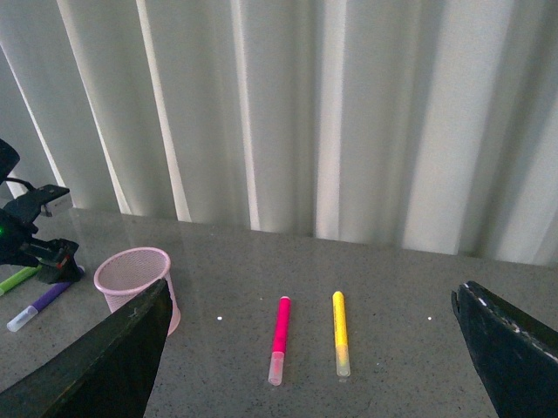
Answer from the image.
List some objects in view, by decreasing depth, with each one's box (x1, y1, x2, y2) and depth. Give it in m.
1. green marker: [0, 265, 41, 296]; 0.588 m
2. purple marker: [7, 282, 73, 332]; 0.547 m
3. white curtain: [0, 0, 558, 265]; 0.532 m
4. pink cup: [94, 247, 180, 335]; 0.474 m
5. pink marker: [269, 296, 290, 386]; 0.442 m
6. yellow marker: [332, 291, 350, 377]; 0.409 m

